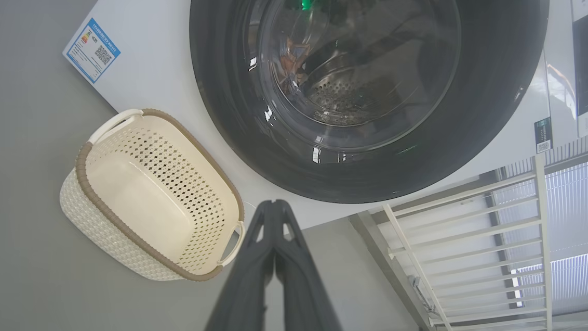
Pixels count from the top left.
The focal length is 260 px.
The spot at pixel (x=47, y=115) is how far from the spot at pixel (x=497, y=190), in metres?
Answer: Looks like 1.862 metres.
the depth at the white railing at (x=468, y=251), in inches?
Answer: About 64.6 inches.
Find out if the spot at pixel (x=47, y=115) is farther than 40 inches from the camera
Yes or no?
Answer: No
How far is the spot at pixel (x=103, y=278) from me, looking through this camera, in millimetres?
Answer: I'd estimate 381 millimetres.
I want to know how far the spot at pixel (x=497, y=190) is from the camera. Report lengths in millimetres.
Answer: About 1418 millimetres.
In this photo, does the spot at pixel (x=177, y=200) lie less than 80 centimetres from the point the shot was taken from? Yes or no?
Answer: Yes
